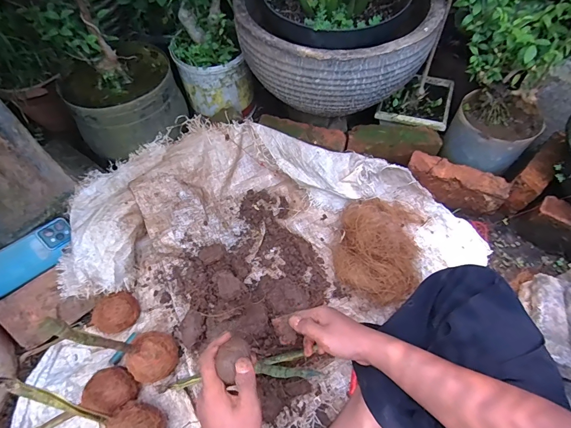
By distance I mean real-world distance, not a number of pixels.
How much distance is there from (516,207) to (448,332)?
42.4cm

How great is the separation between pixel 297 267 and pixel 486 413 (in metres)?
0.40

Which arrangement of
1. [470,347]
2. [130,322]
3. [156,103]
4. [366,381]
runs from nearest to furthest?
[470,347] → [366,381] → [130,322] → [156,103]

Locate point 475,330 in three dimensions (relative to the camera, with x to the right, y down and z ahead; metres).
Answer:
(0.239, 0.148, 0.440)

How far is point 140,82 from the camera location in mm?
753

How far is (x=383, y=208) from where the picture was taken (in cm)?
73.0

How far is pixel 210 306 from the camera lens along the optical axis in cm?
64.6

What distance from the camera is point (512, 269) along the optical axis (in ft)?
2.28

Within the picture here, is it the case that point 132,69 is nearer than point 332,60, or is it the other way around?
point 332,60

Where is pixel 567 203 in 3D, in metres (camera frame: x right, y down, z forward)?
(0.525, -0.020, 0.649)

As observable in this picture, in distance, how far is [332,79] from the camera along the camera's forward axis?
59.3 cm

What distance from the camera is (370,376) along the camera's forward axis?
509 mm

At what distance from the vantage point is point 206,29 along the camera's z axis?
0.74m

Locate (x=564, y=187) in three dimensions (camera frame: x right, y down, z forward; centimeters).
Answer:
(51.1, -4.9, 63.7)

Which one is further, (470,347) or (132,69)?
(132,69)

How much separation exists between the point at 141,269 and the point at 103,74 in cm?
40.2

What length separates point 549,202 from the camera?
0.65 meters

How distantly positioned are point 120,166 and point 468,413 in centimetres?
72.7

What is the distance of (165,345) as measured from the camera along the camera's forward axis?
1.891 ft

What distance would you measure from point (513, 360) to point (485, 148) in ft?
1.34

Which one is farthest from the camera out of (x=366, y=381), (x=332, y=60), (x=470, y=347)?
(x=332, y=60)

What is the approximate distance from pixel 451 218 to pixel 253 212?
0.42 meters

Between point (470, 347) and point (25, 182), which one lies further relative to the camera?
point (25, 182)
